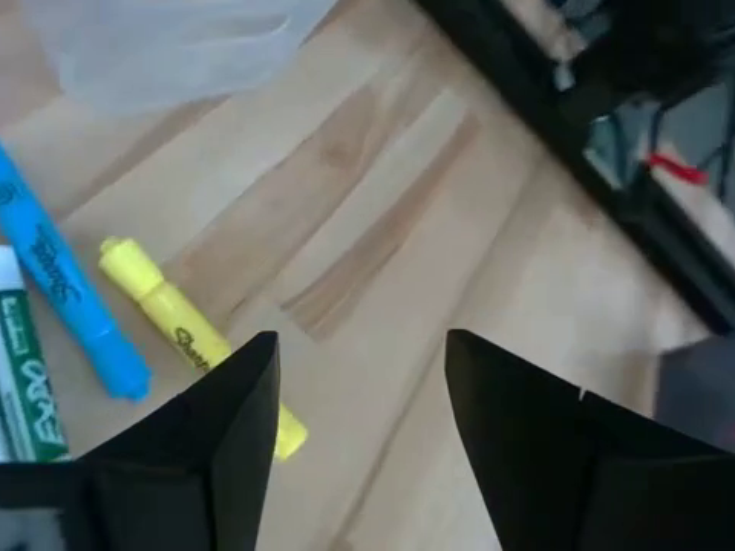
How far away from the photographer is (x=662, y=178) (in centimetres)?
49.2

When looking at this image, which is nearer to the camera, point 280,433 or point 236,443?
point 236,443

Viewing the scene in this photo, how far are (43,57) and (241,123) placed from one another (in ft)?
0.323

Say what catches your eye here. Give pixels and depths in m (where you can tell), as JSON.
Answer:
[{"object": "light blue marker", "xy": [46, 260], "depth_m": 0.180}, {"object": "yellow marker", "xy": [184, 337], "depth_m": 0.208}, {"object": "wooden tabletop", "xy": [406, 201], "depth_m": 0.322}, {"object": "white-barrelled green marker", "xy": [9, 368], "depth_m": 0.164}, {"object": "clear plastic container", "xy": [169, 48]}]

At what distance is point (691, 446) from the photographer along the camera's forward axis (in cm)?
6.4

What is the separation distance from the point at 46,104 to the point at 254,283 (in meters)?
0.126

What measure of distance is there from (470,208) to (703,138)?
10.604 ft

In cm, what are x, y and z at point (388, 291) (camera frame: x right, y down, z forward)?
(1.1, 0.9, 29.0)

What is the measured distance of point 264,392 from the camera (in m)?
0.084

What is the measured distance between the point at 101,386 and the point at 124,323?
1.08 inches

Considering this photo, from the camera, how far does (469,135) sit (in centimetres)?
38.0

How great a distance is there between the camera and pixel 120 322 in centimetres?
20.5

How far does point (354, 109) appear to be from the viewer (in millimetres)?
323

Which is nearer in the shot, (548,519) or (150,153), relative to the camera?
(548,519)

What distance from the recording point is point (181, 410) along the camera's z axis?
2.66 inches

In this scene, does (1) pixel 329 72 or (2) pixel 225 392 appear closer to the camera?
(2) pixel 225 392

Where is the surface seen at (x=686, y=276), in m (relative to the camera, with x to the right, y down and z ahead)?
(0.276, 0.001, 0.454)

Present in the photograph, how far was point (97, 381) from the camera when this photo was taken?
19.2 centimetres
